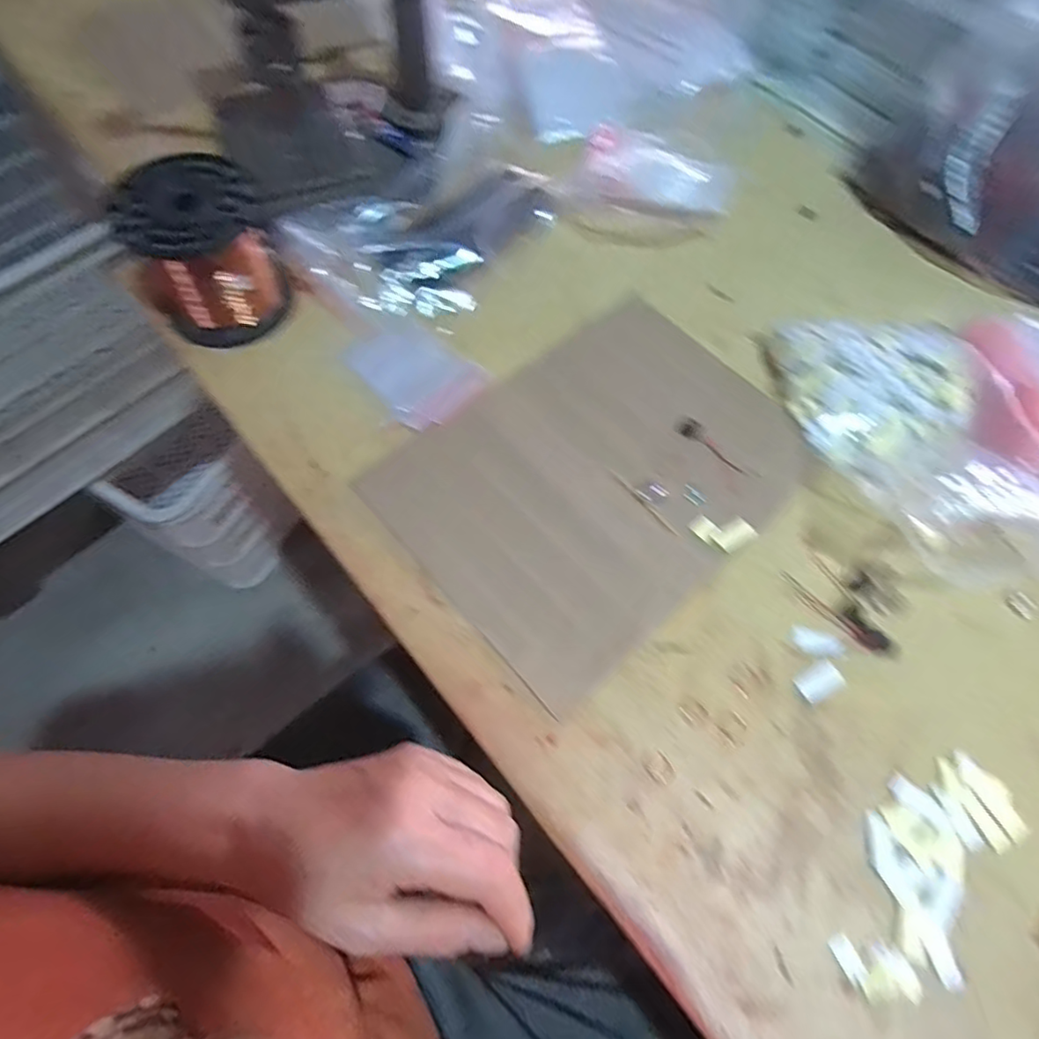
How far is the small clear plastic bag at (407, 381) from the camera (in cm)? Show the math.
Endpoints: (375, 326), (454, 414)
Actual size ≈ 8.7 cm
Size in the image = sqrt((454 - 375)^2 + (414 - 326)^2) = 118 px
Focal length ≈ 590 px
Distance from the camera = focal length * actual size / size in the image = 590 * 8.7 / 118 = 43.5 cm
